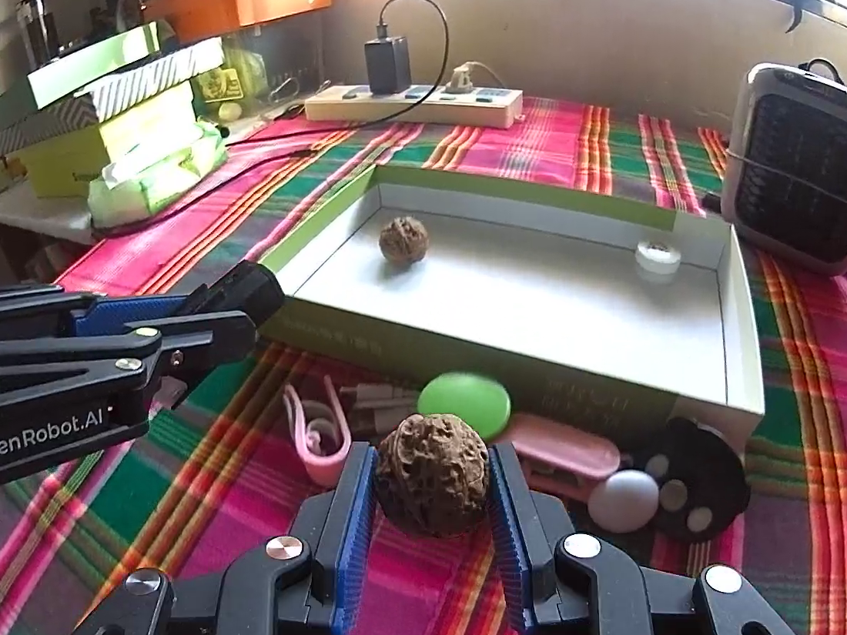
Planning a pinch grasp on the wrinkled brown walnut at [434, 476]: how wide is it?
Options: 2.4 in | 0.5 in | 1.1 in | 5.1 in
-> 1.1 in
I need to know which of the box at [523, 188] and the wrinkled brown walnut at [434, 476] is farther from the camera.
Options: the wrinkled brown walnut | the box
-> the box
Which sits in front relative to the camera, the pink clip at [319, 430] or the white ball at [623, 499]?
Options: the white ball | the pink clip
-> the white ball
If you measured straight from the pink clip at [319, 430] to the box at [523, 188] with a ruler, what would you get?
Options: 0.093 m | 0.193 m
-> 0.193 m
